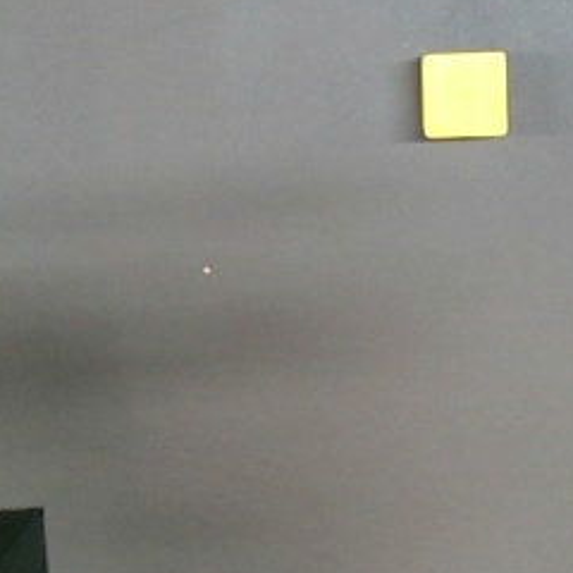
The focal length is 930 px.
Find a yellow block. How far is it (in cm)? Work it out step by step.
Pixel: (461, 84)
Edge pixels: (462, 54), (466, 138)
Size in the image = sqrt((466 - 462)^2 + (138 - 54)^2) = 84 px
Real size ≈ 5.0 cm
Depth = focal length * real size / size in the image = 930 * 5.0 / 84 = 55.4 cm
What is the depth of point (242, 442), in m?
0.625
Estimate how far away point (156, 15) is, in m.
0.587
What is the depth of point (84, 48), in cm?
59.1
